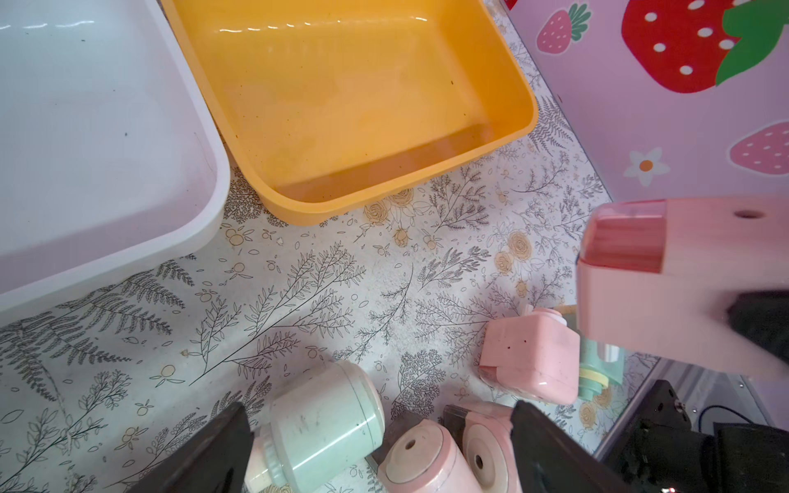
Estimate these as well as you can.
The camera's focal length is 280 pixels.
**Along the approach vector, what's the offset from the TCP to the yellow bin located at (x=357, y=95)? Report lengths in mm.**
305 millimetres.

**If the gripper moves 200 millimetres in the direction it points, is it still short of the pink sharpener located at (x=530, y=356), or not? Write 1 for yes and 0 for no.**
0

**For alignment with the yellow bin, how should the TCP move sideways and vertically in the tool frame? Report lengths in mm.**
Left by 33 millimetres and up by 97 millimetres.

**Which direction, left or right, aligns the end effector with the pink sharpener located at (x=530, y=356)?**
Right.

